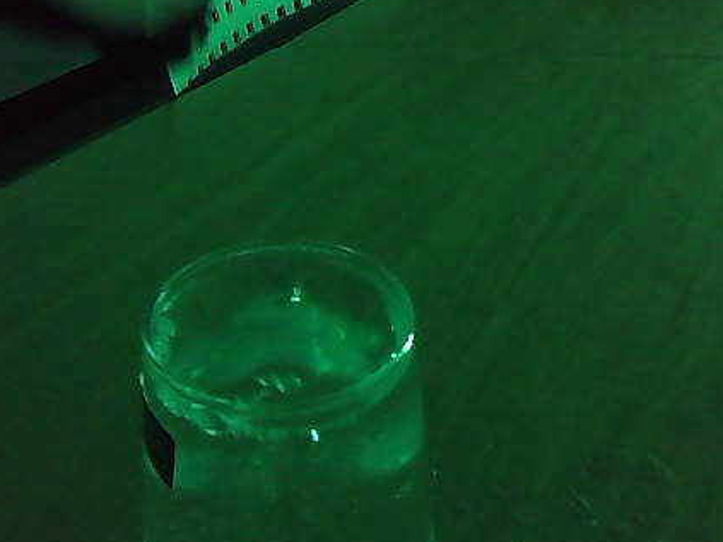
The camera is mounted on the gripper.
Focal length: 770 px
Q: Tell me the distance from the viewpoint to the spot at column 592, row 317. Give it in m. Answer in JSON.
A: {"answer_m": 0.521}
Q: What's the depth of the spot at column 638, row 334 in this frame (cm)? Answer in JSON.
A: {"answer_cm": 50.7}
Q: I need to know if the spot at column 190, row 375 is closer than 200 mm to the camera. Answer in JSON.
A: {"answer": true}
